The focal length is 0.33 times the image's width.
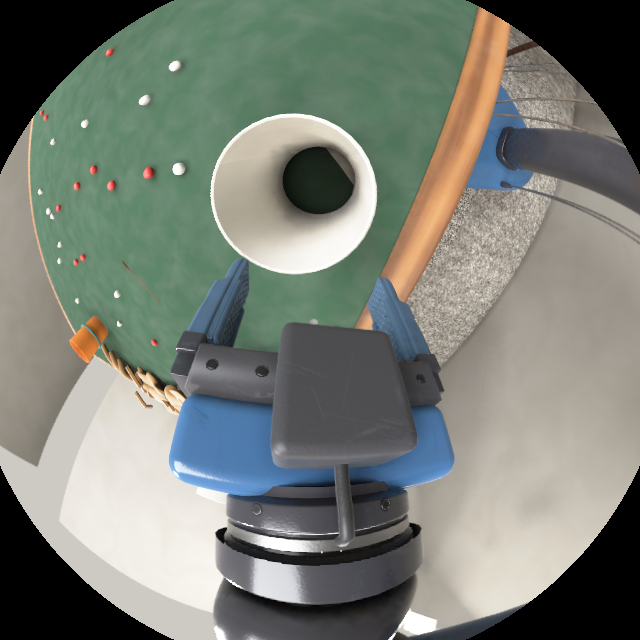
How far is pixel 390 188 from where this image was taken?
0.671ft

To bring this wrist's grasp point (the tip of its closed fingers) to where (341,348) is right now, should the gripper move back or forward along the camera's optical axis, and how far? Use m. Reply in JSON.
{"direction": "back", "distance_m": 0.103}

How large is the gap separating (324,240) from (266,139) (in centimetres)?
9.6

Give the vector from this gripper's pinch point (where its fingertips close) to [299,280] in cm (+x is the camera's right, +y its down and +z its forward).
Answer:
(-2.4, -2.8, 14.1)

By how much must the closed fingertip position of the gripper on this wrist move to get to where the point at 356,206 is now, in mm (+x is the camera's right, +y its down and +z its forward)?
(37, -70, 8)

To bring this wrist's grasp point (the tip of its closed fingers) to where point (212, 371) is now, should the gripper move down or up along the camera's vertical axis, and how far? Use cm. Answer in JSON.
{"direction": "down", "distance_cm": 4.5}

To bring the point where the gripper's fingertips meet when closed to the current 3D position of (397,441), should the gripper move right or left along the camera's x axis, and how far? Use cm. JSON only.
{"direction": "right", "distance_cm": 2.1}

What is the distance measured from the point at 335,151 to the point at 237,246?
162mm

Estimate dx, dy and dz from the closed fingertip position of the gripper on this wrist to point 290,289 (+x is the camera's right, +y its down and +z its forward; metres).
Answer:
(-0.038, -0.017, 0.151)

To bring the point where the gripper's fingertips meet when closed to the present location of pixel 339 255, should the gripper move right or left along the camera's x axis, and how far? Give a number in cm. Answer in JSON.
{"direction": "right", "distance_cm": 1.8}

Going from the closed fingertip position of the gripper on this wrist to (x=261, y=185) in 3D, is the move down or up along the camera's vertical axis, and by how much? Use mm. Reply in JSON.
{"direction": "up", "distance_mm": 98}

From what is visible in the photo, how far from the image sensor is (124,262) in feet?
0.93

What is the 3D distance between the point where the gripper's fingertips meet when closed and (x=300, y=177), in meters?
0.15

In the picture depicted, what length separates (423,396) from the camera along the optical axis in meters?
0.07

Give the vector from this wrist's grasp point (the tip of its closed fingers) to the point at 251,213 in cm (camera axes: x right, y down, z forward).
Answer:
(-5.2, -6.1, 0.0)

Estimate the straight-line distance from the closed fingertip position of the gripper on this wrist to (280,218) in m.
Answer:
0.09

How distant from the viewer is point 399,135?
0.527ft

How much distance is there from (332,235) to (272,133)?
0.10 m

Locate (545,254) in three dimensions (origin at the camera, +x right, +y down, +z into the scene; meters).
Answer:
(1.307, -0.380, 0.679)

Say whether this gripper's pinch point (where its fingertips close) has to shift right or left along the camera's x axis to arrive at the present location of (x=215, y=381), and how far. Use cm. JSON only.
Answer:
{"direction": "left", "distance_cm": 2.8}
